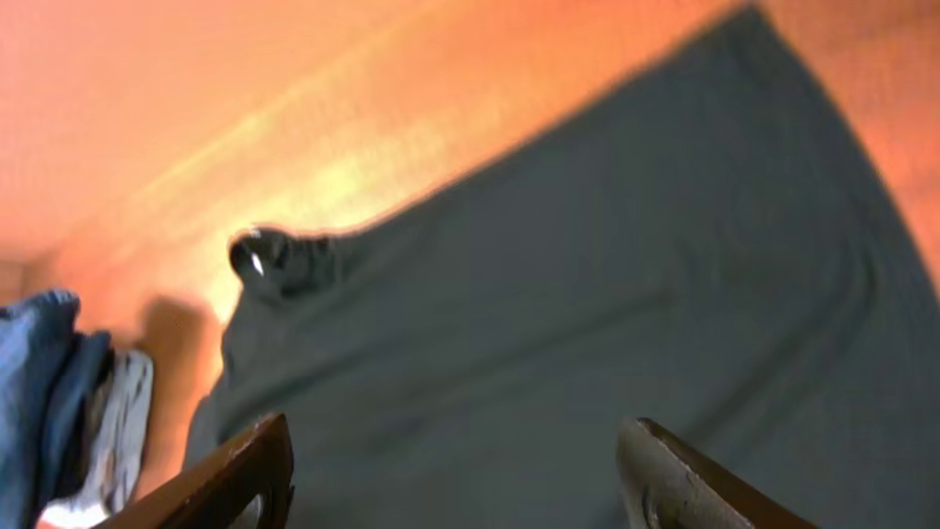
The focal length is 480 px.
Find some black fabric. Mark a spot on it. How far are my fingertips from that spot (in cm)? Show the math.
Where the fingertips would meet: at (464, 438), depth: about 9.5 cm
Black fabric: at (664, 272), depth: about 31.8 cm
Forward = object depth - fingertip depth = 31.8 - 9.5 = 22.3 cm
Right of the fingertips: about 13.4 cm
Down from the fingertips: about -2.8 cm
Straight-line distance = sqrt(forward^2 + right^2 + down^2) = sqrt(22.3^2 + 13.4^2 + (-2.8)^2) = 26.2 cm
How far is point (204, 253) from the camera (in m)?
0.590
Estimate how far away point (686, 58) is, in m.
0.341
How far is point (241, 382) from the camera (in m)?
0.505
